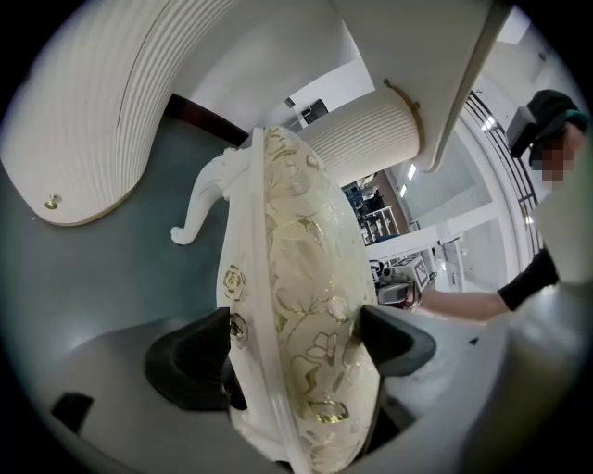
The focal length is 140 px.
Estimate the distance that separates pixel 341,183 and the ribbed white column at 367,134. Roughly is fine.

The distance of pixel 341,183 from the ribbed white column at 367,134 is about 21 cm.

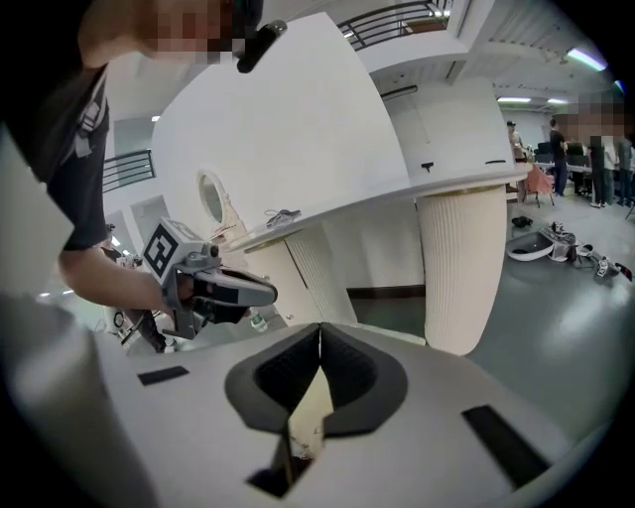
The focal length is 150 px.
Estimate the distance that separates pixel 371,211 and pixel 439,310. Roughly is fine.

The distance of pixel 371,211 from pixel 439,310 is about 59 cm.

